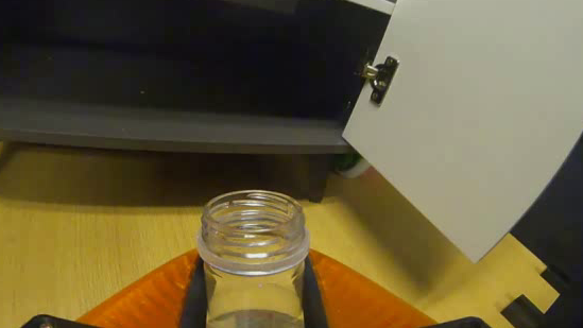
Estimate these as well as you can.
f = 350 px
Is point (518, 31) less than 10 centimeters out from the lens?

nope

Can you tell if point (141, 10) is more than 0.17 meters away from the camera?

yep

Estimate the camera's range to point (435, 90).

around 29.1 centimeters

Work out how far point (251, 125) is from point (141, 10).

around 27.2 centimeters

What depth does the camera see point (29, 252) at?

around 25.9 centimeters

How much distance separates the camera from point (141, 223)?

around 35.0 centimeters

